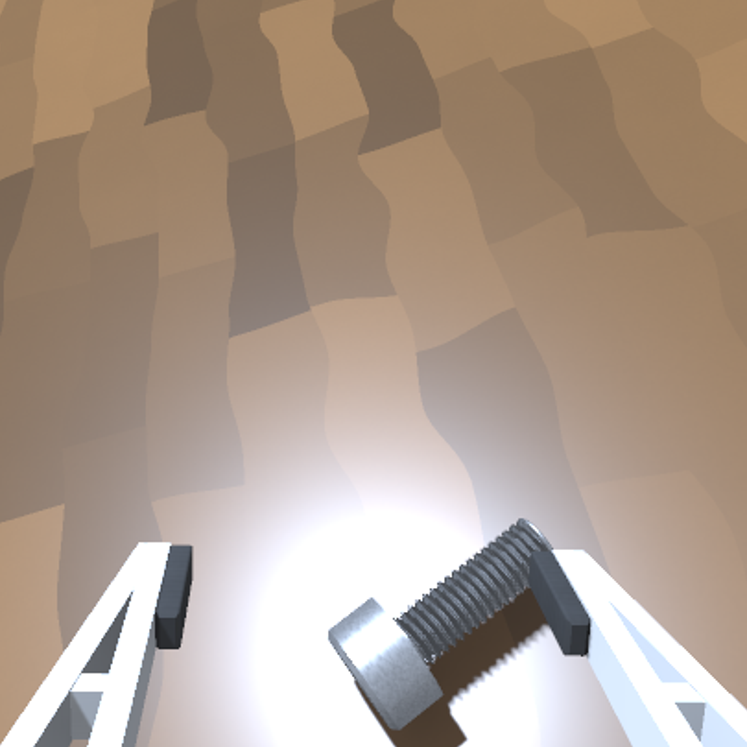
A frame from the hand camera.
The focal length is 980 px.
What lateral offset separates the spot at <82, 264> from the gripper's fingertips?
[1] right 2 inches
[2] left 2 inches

2

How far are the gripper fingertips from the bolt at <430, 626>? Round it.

1 inch

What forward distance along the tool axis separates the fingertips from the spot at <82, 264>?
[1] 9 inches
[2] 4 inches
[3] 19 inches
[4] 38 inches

2

